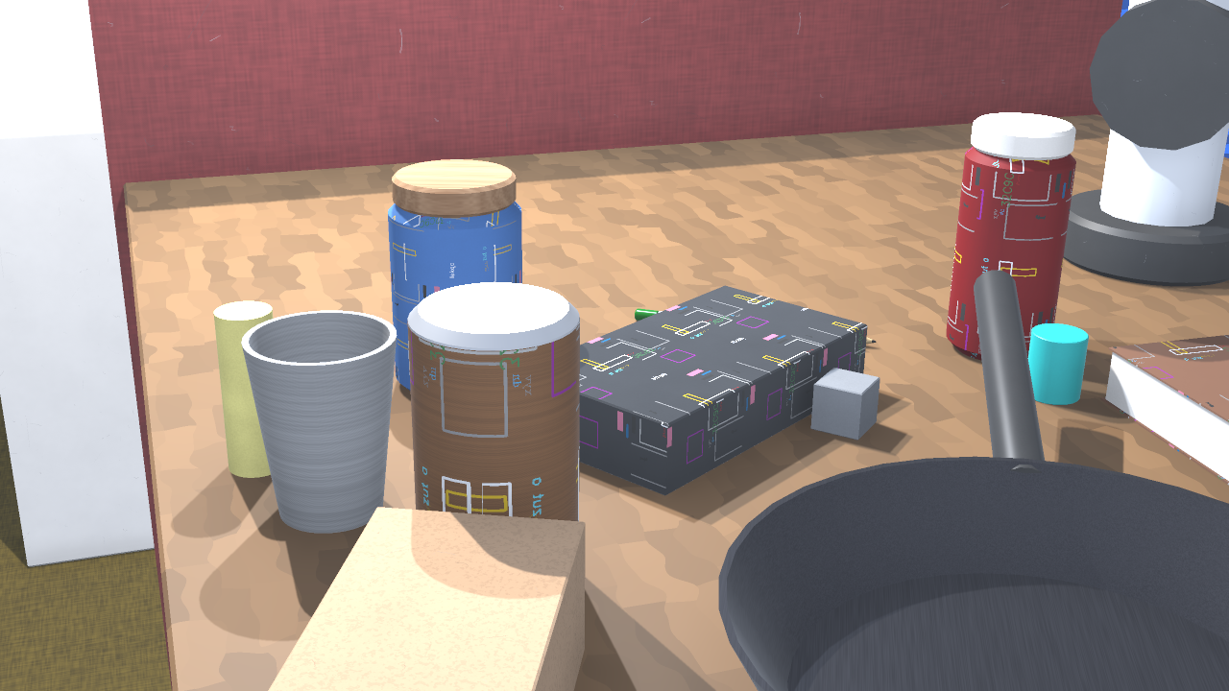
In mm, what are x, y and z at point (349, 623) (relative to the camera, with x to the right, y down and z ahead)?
(-86, 90, 458)

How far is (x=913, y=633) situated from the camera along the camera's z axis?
1.808ft

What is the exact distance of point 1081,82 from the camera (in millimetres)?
1436

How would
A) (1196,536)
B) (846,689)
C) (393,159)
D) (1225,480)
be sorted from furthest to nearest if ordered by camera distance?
(393,159) > (1225,480) > (1196,536) > (846,689)

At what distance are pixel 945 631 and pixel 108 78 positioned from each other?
2.786ft

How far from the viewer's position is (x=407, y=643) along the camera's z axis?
448mm

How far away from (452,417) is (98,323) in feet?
4.454

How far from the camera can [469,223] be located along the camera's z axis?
0.721m

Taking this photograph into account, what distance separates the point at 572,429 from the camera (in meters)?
0.551

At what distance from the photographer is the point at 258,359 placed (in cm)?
59.4

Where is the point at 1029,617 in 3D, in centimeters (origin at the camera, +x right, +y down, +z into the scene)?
(16.5, 10.8, 56.3)

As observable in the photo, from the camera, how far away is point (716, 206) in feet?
3.674

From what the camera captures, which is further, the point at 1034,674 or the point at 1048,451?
the point at 1048,451

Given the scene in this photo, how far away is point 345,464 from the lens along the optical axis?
61.3cm

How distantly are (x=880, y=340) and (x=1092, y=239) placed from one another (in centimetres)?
21.2

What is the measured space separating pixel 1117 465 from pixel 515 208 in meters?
0.331

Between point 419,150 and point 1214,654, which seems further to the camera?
point 419,150

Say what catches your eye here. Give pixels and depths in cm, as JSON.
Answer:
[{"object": "jar", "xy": [1012, 218], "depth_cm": 78.5}, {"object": "block", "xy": [845, 403], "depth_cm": 71.9}]
